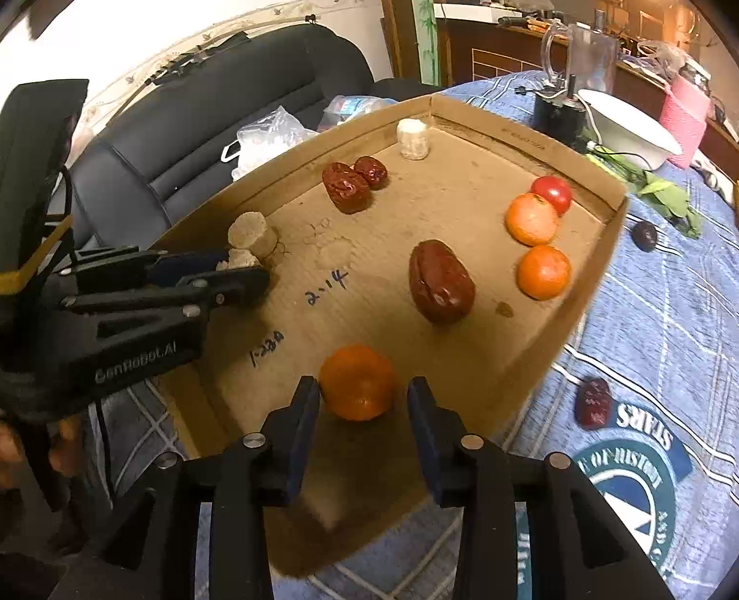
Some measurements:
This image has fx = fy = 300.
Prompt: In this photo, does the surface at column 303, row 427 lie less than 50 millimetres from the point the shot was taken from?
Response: nope

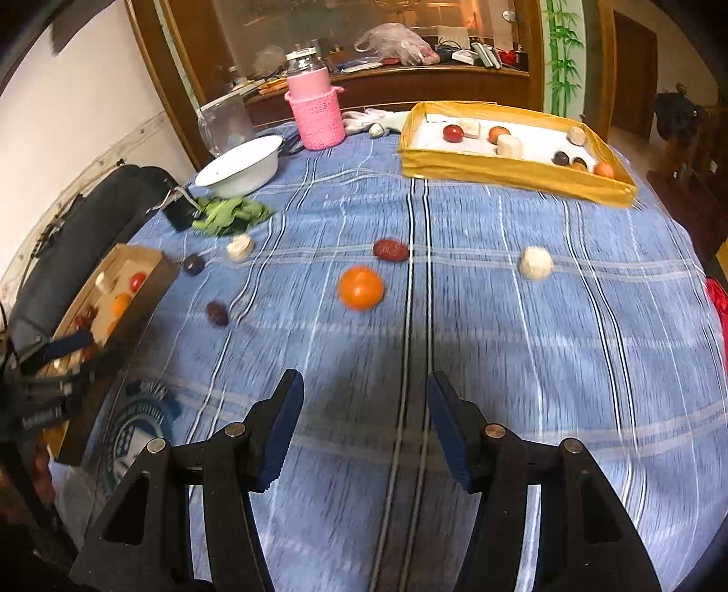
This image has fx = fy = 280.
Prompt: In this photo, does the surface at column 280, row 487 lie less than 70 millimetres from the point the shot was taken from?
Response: nope

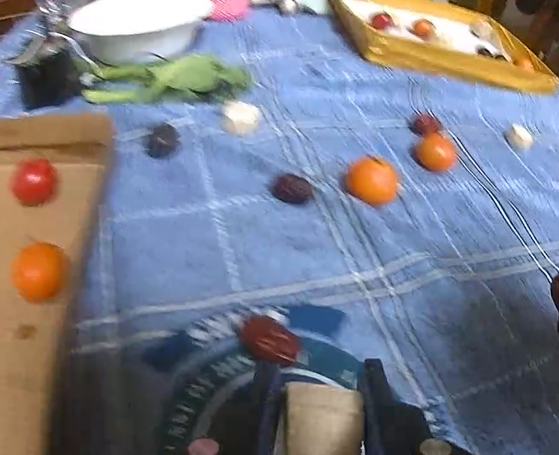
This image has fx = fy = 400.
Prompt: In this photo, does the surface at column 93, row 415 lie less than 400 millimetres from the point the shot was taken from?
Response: yep

